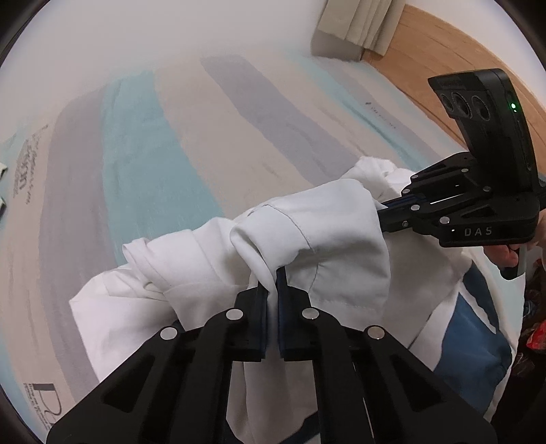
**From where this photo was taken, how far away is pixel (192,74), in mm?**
437

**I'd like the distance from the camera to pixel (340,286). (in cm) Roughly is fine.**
13

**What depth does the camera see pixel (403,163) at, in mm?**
431

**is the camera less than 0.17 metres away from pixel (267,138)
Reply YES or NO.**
NO

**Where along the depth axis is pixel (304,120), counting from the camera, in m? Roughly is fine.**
0.43

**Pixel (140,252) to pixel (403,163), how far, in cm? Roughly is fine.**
55

